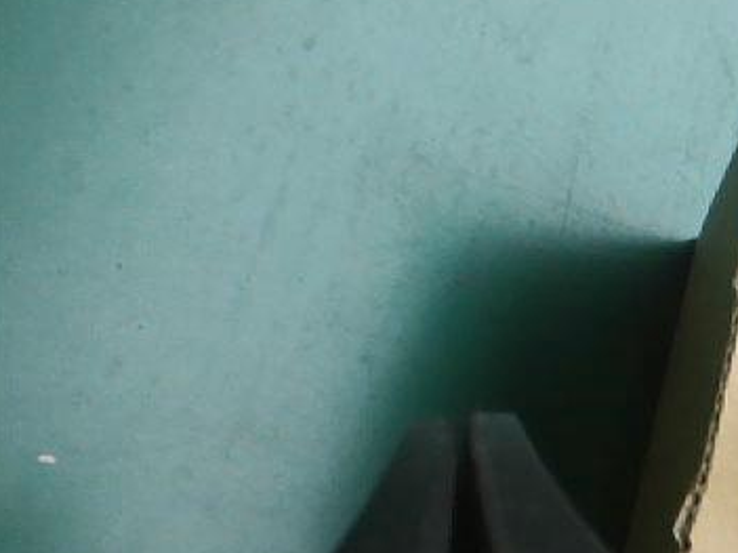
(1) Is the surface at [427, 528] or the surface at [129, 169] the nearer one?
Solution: the surface at [427, 528]
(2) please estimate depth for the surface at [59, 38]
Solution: about 267 millimeters
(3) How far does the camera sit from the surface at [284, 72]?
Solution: about 292 millimeters
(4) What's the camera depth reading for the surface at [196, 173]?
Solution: about 276 millimeters
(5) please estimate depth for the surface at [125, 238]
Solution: about 265 millimeters
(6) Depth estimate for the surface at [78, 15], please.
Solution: about 270 millimeters
